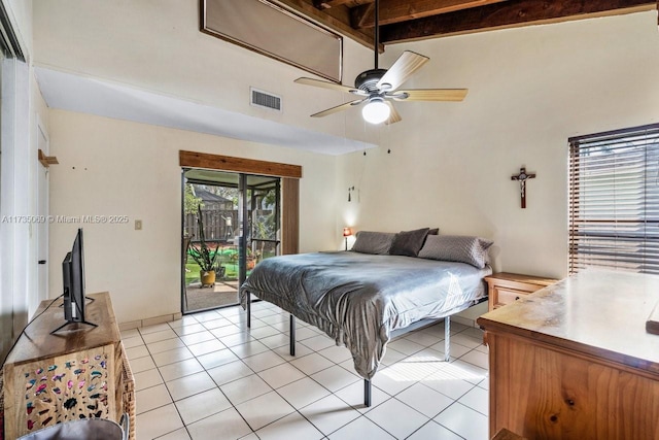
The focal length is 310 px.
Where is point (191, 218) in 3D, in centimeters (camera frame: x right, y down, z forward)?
(-185, -1, 418)

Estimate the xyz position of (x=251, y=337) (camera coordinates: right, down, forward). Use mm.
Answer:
(-828, 1251, 3324)

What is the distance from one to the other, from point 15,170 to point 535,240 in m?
4.24

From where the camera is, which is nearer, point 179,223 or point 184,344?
point 184,344

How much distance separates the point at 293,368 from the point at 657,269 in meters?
3.11

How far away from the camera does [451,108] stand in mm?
3926

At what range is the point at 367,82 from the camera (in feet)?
7.34

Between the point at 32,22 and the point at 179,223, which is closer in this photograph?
the point at 32,22

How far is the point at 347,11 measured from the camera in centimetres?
421

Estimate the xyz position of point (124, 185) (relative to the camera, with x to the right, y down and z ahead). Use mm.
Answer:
(-2312, -382, 3512)

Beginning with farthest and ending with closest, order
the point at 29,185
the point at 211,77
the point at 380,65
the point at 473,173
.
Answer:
the point at 380,65, the point at 473,173, the point at 211,77, the point at 29,185

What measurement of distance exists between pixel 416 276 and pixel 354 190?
2834 millimetres

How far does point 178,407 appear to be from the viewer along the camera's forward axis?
214 cm

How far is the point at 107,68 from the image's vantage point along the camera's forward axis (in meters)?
2.55

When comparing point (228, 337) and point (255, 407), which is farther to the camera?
point (228, 337)

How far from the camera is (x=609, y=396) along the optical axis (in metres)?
0.71

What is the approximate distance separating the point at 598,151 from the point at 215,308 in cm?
468

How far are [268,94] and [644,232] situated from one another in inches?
148

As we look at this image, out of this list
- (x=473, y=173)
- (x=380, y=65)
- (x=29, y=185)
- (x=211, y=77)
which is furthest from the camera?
(x=380, y=65)

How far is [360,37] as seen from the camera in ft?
14.2

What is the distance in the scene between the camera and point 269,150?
4.68 meters

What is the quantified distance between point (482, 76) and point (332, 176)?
271cm

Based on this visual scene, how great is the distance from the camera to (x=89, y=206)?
3.31 m
